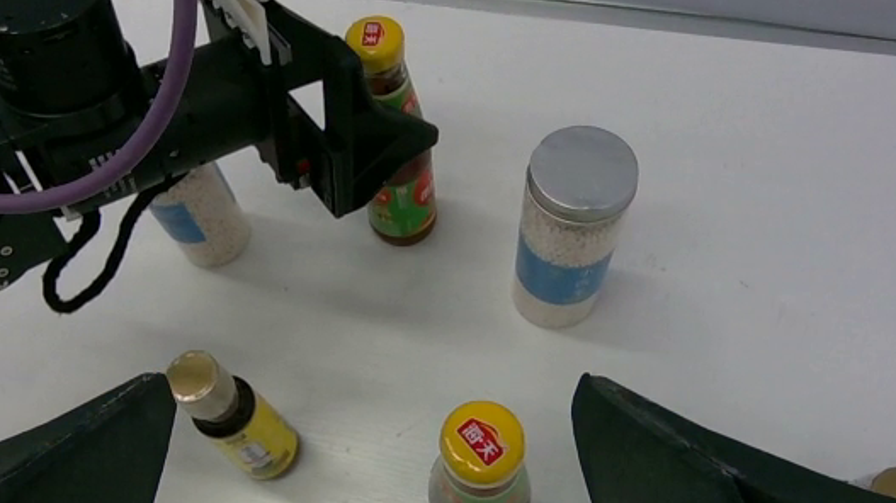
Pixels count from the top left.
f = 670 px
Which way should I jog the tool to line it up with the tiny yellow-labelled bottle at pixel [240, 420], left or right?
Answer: Left
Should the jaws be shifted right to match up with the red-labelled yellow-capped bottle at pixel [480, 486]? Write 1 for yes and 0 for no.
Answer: 1
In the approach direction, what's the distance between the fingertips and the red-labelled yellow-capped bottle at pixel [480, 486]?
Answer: 3.0 cm
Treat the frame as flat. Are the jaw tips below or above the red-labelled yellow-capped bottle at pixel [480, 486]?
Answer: Above
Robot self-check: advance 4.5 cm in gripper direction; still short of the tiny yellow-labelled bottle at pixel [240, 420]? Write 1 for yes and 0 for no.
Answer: 1
